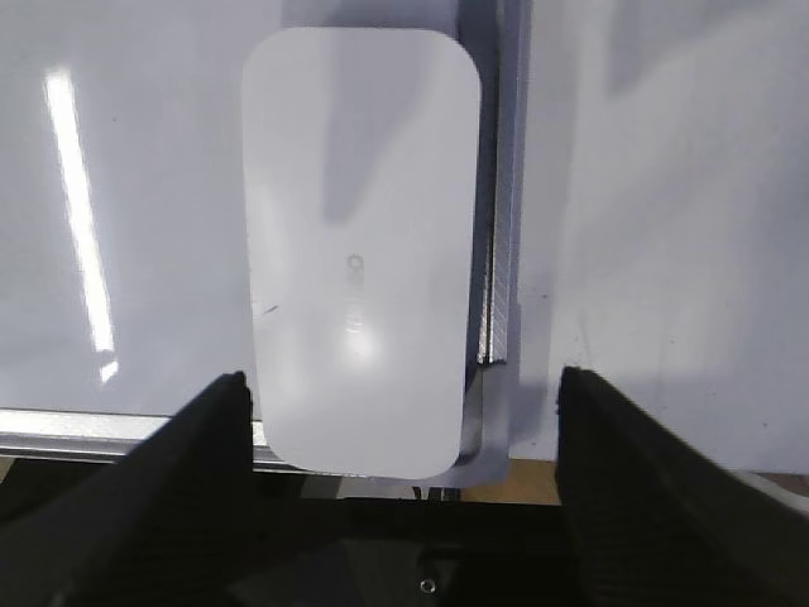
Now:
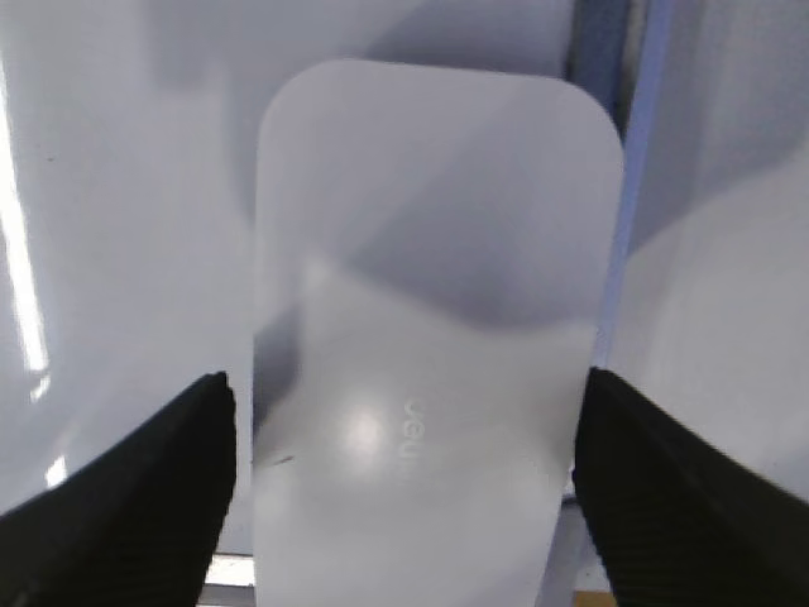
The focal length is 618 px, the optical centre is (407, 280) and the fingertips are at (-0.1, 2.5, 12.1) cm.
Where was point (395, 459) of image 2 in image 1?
[345, 297]
